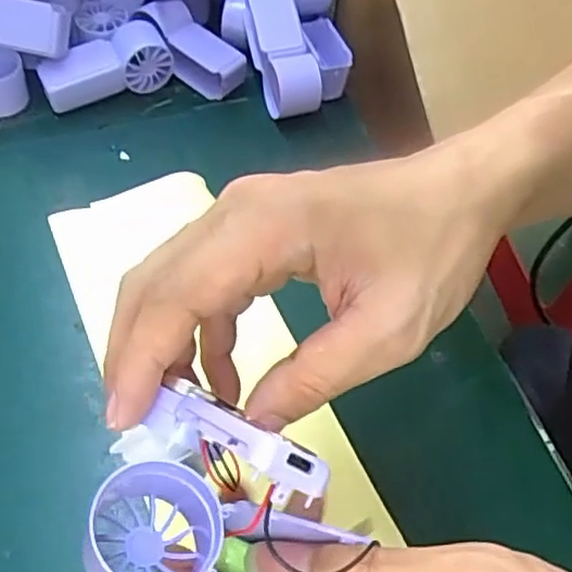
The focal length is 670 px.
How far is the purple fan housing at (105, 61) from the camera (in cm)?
48.2
